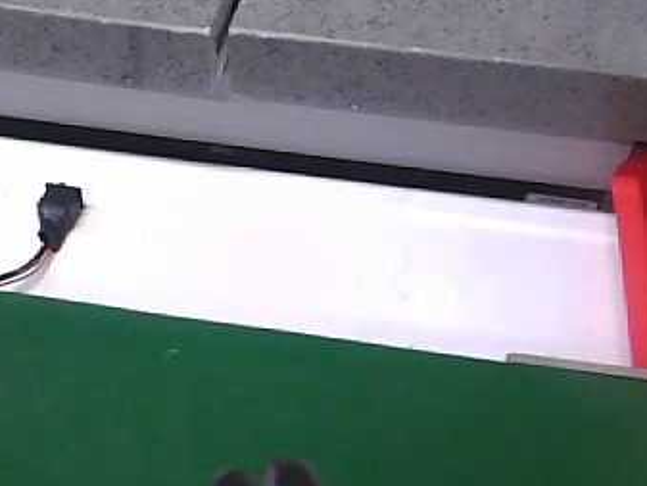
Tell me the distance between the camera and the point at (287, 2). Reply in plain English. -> Looking through the camera, the point at (287, 2) is about 20.0 inches away.
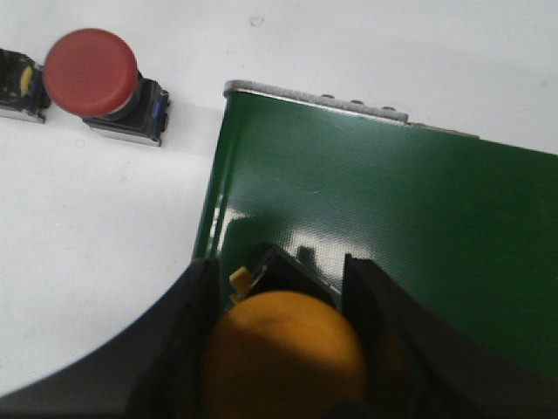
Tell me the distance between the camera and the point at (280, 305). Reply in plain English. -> Looking through the camera, the point at (280, 305) is about 4.1 inches away.
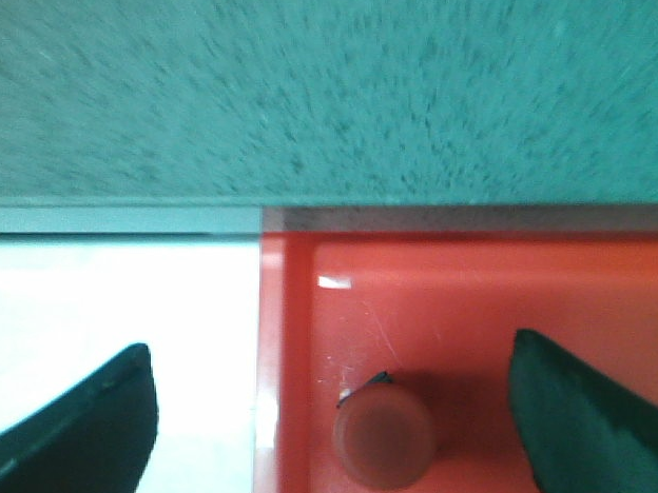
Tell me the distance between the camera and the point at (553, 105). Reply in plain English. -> Looking through the camera, the point at (553, 105) is about 7.8 inches away.
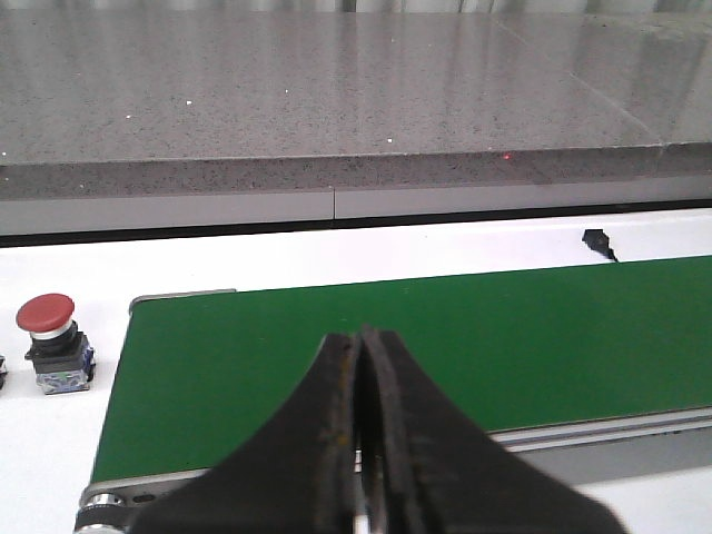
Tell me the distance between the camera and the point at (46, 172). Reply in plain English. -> Looking through the camera, the point at (46, 172) is about 21.4 inches away.
